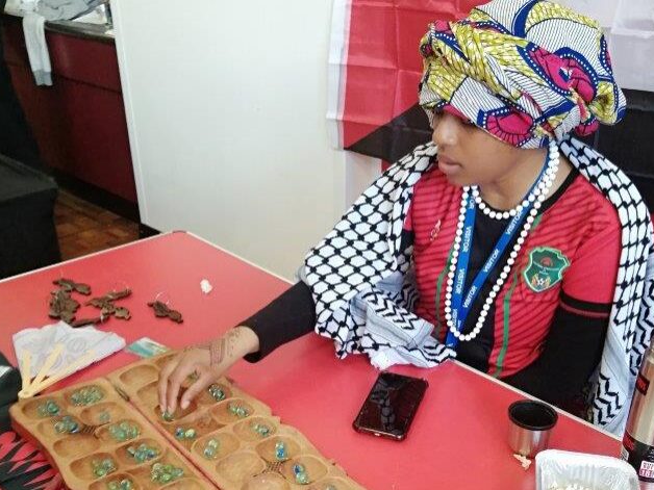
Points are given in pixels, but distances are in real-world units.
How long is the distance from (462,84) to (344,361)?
1.55 ft

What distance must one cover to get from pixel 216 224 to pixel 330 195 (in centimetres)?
74

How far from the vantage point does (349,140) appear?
7.19 ft

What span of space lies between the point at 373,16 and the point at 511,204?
0.97 metres

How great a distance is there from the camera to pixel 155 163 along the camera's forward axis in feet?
10.1

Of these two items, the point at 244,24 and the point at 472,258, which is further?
the point at 244,24

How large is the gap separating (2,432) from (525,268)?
839 millimetres

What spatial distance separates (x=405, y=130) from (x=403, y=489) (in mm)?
1298

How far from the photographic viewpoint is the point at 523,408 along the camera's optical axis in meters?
0.96

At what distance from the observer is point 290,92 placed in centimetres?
234

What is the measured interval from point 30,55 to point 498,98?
319 centimetres

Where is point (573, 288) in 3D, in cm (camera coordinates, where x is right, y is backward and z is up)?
(39, -113, -7)

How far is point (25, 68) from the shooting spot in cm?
380

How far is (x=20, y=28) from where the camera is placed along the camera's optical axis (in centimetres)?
362

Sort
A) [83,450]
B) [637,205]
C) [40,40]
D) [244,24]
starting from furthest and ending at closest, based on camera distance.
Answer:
[40,40] > [244,24] > [637,205] > [83,450]

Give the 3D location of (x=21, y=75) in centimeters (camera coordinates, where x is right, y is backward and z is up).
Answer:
(-168, -388, 93)

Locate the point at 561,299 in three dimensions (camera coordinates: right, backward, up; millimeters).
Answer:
(384, -1161, -88)

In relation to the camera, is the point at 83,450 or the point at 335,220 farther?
the point at 335,220

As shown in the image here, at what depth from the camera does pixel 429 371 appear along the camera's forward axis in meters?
1.13

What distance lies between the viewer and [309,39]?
219 centimetres

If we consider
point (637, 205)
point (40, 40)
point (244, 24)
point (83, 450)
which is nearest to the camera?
point (83, 450)

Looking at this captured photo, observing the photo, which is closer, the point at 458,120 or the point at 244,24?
the point at 458,120

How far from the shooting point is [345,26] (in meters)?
2.05
